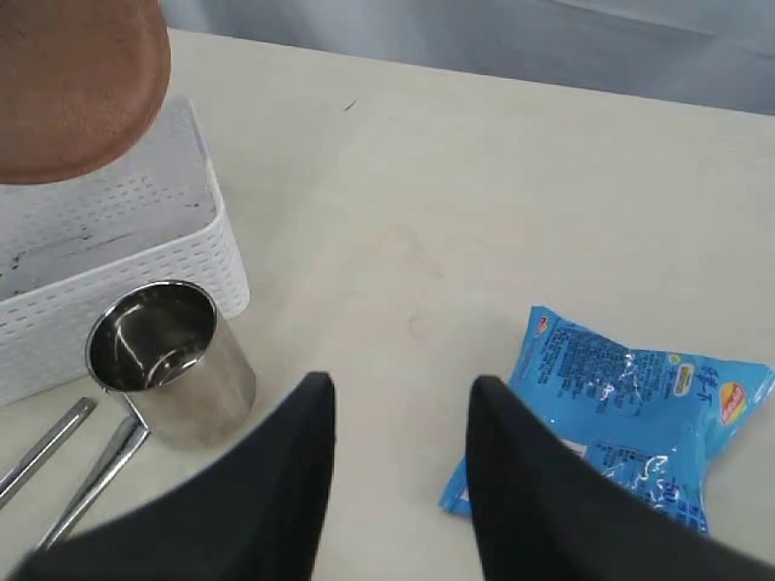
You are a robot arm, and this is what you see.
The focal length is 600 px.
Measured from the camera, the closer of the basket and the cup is the cup.
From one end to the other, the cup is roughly 0.097 m.
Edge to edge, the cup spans 0.064 m.
